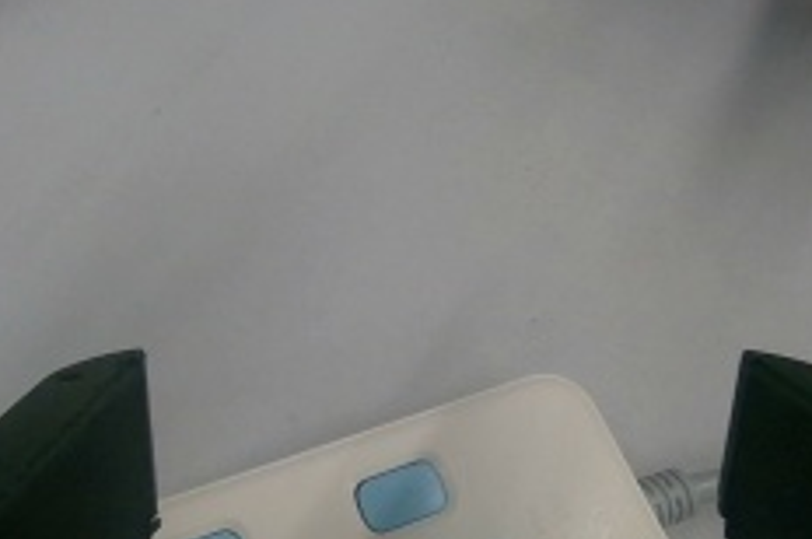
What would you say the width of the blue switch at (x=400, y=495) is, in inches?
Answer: About 0.4 inches, judging by the image.
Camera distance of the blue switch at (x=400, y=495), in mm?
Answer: Somewhere near 158 millimeters.
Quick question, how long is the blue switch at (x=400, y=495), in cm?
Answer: It comes to about 1.8 centimeters.
